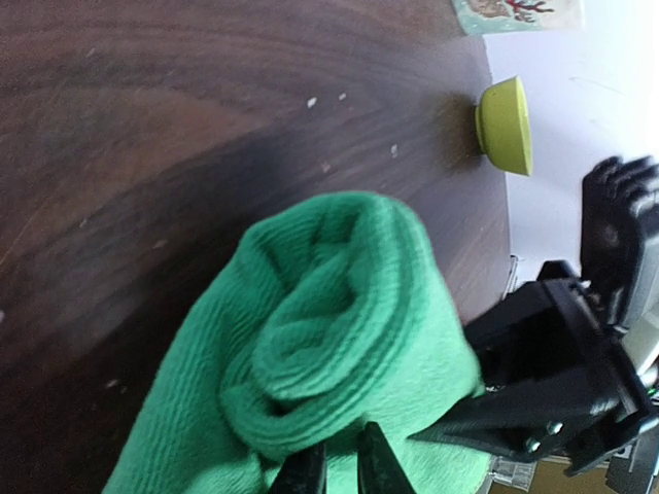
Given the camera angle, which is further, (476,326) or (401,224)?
(476,326)

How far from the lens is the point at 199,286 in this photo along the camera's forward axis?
3.43 inches

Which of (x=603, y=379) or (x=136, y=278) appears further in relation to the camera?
(x=603, y=379)

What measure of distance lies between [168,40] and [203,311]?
0.240 feet

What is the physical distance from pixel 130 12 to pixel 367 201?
8.2cm

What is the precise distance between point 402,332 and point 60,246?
7.8 cm

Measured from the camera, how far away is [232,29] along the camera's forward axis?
88 millimetres

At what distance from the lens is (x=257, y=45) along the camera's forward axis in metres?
0.10

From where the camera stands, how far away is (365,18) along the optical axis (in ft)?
0.49

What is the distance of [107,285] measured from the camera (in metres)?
0.07

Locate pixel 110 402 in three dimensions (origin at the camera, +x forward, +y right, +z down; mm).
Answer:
(65, -54, 35)

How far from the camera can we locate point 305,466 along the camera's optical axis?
0.223 feet

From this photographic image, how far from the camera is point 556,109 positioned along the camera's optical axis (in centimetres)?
45.1

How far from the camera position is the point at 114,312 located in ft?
0.22

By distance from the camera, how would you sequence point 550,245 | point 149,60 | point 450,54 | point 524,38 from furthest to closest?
point 550,245 → point 524,38 → point 450,54 → point 149,60

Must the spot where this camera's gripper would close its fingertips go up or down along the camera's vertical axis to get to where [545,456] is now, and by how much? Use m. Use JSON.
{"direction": "down", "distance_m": 0.039}

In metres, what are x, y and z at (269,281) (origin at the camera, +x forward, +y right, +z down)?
(0.095, -0.019, 0.007)

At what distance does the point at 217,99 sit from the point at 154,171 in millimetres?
29

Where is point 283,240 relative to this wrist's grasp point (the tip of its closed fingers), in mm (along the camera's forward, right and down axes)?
(3, -16, -58)

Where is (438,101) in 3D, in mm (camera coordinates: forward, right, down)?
(234, 75, -117)

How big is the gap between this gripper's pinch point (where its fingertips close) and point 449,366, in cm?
4.2

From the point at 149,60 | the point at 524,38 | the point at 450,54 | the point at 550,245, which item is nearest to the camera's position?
the point at 149,60

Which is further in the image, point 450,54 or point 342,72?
point 450,54

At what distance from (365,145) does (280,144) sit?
54mm

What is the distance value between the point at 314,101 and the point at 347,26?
53 millimetres

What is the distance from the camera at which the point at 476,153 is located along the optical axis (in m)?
0.33

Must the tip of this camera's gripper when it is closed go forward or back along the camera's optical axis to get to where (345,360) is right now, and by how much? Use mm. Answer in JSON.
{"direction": "back", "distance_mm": 20}
